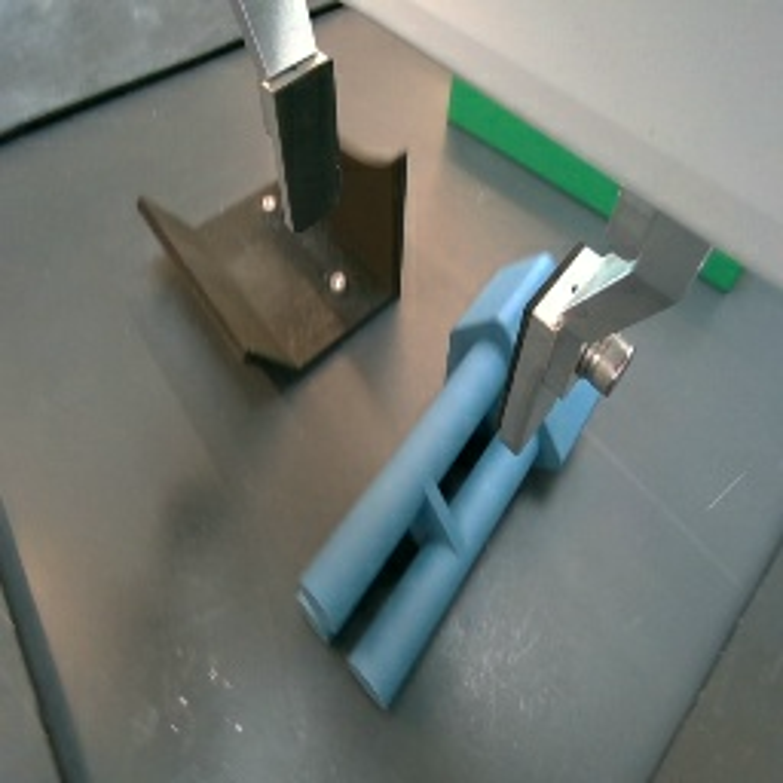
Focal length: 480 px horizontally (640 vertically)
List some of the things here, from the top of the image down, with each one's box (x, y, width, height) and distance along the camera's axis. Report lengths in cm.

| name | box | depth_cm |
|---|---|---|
| green block | [450, 80, 293, 211] | 37.6 |
| dark brown metal bracket | [138, 150, 269, 220] | 28.5 |
| blue plastic double tube | [300, 257, 296, 450] | 17.7 |

